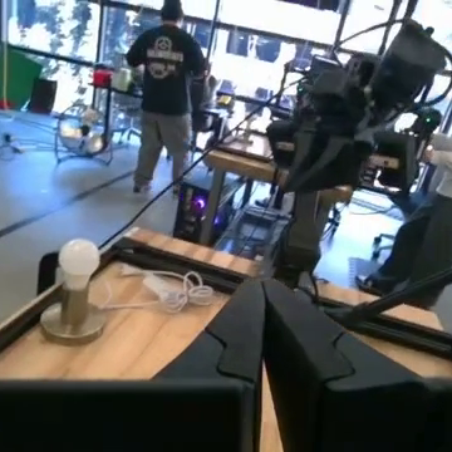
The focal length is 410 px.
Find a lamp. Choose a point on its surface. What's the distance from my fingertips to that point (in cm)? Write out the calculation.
Where the fingertips would meet: at (263, 301), depth ≈ 11.0 cm
Lamp: at (74, 319), depth ≈ 63.5 cm
Ahead = object depth - fingertip depth = 63.5 - 11.0 = 52.5 cm
Right of the fingertips ≈ -24.7 cm
Down from the fingertips ≈ 12.1 cm
Total distance = sqrt(ahead^2 + right^2 + down^2) = sqrt(52.5^2 + (-24.7)^2 + 12.1^2) = 59.3 cm
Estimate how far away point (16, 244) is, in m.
2.606
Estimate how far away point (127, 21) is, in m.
4.666
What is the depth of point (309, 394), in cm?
6.6
